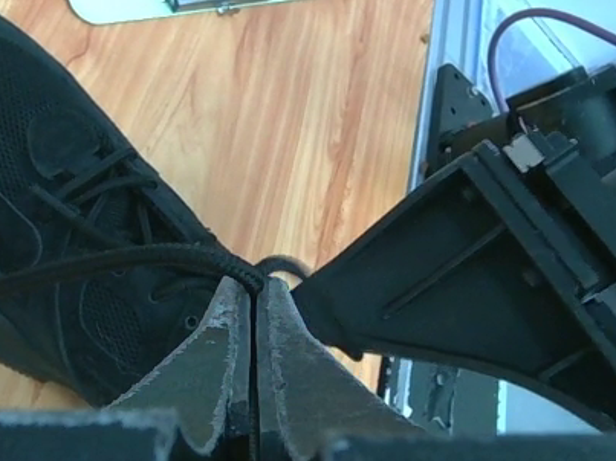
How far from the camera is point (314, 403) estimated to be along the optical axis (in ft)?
0.266

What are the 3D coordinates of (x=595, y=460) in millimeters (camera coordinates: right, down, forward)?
(15, 12, 35)

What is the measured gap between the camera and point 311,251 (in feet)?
1.336

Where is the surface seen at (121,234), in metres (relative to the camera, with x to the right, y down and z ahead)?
(-0.064, 0.001, 0.223)

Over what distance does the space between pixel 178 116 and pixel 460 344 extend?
0.225 m

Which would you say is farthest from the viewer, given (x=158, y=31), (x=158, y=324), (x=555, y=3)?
(x=555, y=3)

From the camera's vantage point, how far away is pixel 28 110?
0.725 ft

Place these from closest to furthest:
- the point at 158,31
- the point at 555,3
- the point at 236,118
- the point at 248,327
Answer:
the point at 248,327 → the point at 158,31 → the point at 236,118 → the point at 555,3

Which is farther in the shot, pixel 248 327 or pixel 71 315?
pixel 71 315

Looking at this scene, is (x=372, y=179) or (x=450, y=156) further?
(x=450, y=156)

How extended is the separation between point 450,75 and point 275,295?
48.1 cm

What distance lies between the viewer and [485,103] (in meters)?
0.597

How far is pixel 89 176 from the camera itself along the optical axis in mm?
222

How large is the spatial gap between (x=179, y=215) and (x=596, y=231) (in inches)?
5.38

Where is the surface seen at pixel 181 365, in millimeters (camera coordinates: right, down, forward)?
(-18, 19, 93)

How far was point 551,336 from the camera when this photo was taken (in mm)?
182

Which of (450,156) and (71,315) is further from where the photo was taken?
(450,156)

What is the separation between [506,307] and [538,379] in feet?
0.067

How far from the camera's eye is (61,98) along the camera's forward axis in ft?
0.771

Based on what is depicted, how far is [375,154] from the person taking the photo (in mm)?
479

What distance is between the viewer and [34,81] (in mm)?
230

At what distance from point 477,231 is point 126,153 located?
0.125 meters

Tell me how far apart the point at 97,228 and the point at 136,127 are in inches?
5.28
